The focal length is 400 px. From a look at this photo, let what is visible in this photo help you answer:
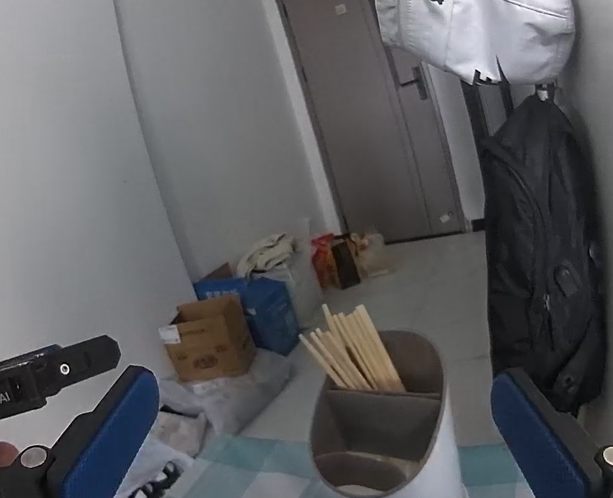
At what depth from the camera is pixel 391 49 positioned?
2241mm

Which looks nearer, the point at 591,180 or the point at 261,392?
the point at 591,180

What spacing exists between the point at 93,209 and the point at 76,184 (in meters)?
0.102

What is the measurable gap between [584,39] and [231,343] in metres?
1.206

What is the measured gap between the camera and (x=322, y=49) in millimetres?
2426

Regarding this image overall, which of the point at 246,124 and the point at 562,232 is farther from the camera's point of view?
the point at 246,124

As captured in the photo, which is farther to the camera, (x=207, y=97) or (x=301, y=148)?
(x=301, y=148)

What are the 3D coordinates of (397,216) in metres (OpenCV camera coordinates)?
(0.611, -0.216, 2.630)

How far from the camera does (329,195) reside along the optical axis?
107.40 inches

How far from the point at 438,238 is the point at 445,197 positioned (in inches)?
10.65

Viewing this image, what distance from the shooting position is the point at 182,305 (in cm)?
142.6

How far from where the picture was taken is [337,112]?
2547 millimetres

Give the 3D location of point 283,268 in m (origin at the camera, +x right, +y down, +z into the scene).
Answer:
(-0.096, 0.081, 1.643)

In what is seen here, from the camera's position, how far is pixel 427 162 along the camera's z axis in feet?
7.914

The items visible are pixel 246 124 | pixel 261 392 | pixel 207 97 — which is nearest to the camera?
pixel 261 392

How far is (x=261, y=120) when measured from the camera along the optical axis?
219.5cm

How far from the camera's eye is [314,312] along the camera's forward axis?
180.3 centimetres

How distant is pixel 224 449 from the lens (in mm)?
476

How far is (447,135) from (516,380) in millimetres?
2457

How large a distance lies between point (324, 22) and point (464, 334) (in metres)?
2.127

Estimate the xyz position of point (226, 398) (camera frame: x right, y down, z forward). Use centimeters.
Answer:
(-25.1, 46.1, 116.4)

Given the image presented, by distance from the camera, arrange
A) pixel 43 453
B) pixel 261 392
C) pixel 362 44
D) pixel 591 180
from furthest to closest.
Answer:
pixel 362 44 → pixel 261 392 → pixel 591 180 → pixel 43 453

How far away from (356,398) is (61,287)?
42.21 inches
